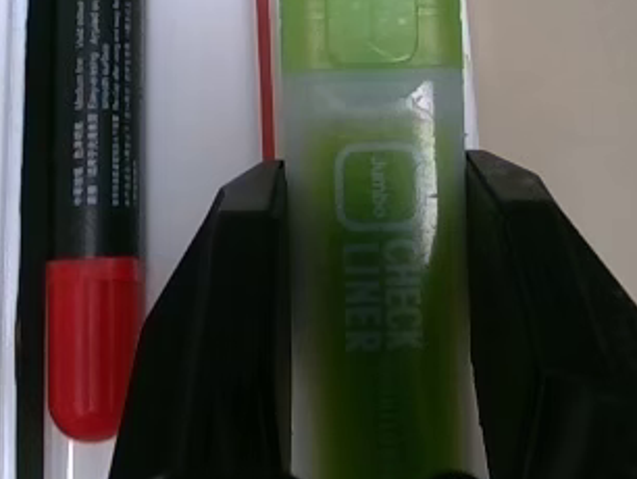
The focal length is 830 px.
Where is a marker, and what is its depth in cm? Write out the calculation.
Location: (92, 278)
Edges: (55, 127), (141, 128)
Span in pixels = √((141 − 55)² + (128 − 127)²) = 86 px
True span ≈ 1.6 cm
Distance = focal length × true span / span in pixels = 830 × 1.6 / 86 = 15.4 cm
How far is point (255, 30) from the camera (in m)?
0.166
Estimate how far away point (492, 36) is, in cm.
16.4
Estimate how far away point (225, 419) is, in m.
0.077
